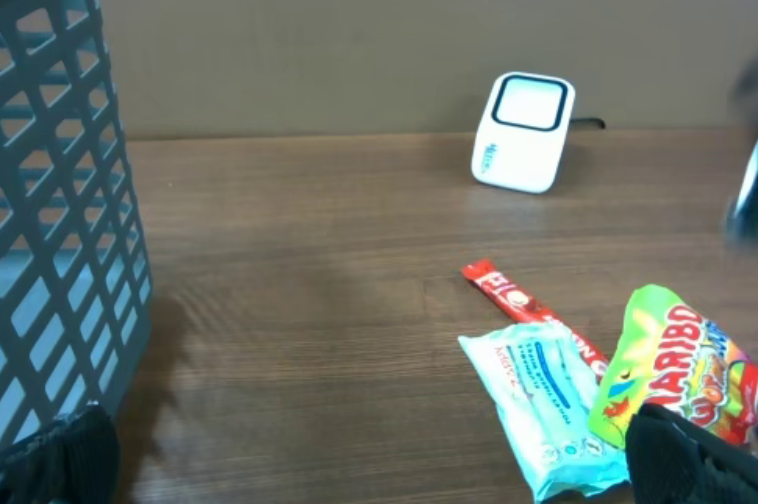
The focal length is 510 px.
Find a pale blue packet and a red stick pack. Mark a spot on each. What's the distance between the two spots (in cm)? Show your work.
Pale blue packet: pixel (538, 378), depth ≈ 33.5 cm
Red stick pack: pixel (524, 308), depth ≈ 40.0 cm
Gap in the image plane ≈ 4.1 cm
Depth gap = 40.0 - 33.5 = 6.5 cm
Total distance = √(gap in the image plane² + depth gap²) = √(4.1² + 6.5²) = 7.7 cm
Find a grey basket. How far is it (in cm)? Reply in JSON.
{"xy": [13, 81], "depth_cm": 19.5}
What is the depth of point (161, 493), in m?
0.295
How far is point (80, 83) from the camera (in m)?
0.249
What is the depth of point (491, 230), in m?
0.498
